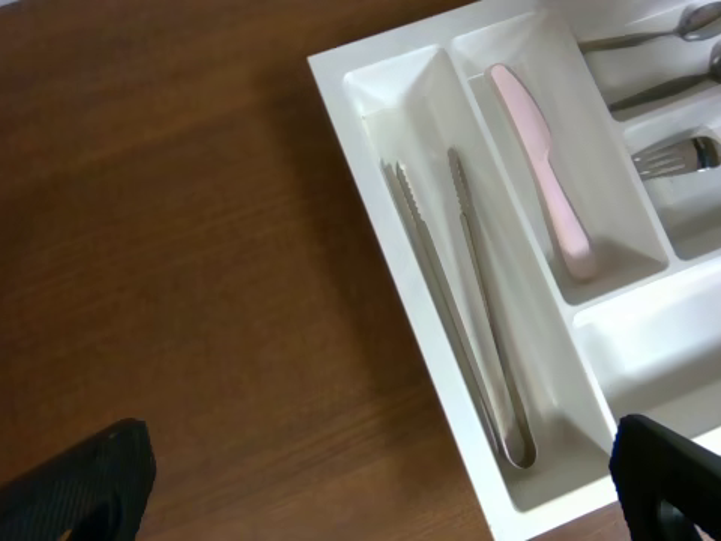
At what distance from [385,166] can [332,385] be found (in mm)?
164

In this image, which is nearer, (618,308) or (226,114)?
(618,308)

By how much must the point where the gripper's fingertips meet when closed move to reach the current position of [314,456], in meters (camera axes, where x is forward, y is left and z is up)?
(0.244, 0.035, -0.095)

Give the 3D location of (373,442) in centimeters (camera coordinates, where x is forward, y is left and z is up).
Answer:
(33.9, -0.9, -12.0)

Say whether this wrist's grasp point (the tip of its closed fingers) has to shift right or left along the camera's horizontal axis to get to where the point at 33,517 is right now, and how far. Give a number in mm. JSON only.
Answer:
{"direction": "left", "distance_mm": 48}

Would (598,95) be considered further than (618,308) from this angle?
No

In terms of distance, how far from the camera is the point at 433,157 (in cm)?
36.5

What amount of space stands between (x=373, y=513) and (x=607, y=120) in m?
0.311

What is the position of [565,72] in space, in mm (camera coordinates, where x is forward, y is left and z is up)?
(337, -146, 140)

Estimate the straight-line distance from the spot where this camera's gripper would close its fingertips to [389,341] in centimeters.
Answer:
25.5

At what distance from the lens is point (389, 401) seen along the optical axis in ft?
1.126

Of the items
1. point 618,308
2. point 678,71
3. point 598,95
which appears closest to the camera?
point 598,95

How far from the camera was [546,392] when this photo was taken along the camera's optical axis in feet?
1.102

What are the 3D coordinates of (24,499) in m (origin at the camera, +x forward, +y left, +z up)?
(0.066, 0.044, -0.030)

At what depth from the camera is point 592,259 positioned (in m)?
0.348

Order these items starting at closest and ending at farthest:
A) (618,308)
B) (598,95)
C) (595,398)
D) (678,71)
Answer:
(595,398) → (598,95) → (618,308) → (678,71)

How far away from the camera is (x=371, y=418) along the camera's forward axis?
342mm

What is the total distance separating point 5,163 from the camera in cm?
37.5

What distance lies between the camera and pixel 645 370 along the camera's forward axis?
0.340m

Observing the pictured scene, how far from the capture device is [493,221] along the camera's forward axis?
1.117ft

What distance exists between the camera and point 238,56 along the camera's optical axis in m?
0.385

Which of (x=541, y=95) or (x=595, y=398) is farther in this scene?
(x=541, y=95)

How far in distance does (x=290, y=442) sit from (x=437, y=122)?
0.255 meters

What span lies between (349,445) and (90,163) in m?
0.282

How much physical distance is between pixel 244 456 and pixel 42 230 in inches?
8.68

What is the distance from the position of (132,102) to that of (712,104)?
16.98 inches

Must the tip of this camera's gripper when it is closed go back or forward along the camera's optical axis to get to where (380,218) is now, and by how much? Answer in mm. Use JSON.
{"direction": "forward", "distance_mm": 217}
